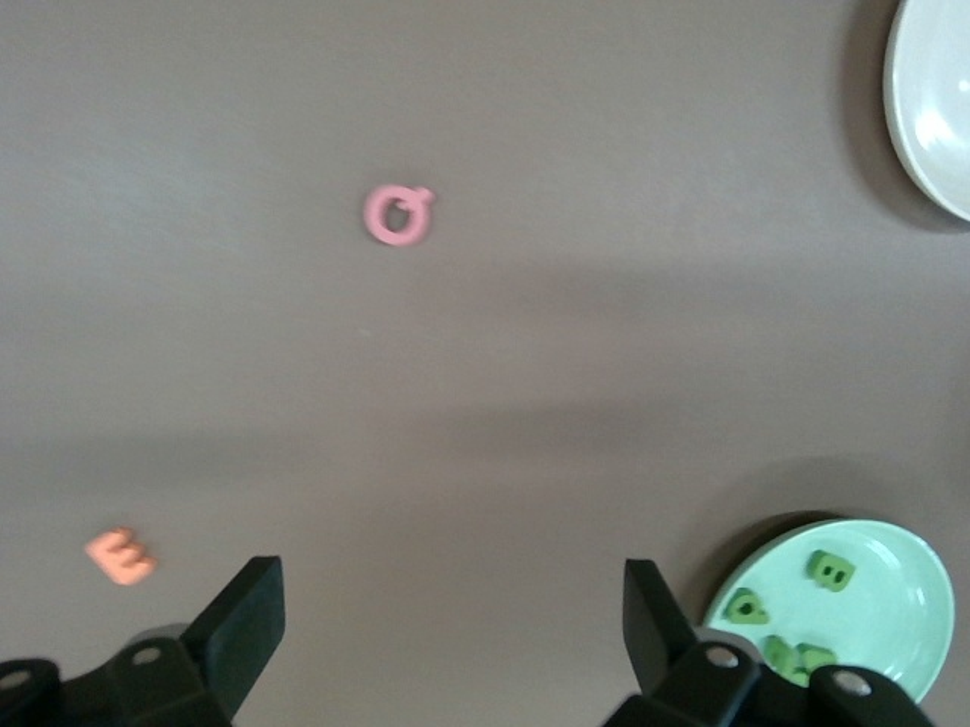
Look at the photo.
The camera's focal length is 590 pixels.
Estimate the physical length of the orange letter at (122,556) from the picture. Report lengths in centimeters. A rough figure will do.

roughly 4 centimeters

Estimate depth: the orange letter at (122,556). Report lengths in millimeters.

roughly 345 millimeters

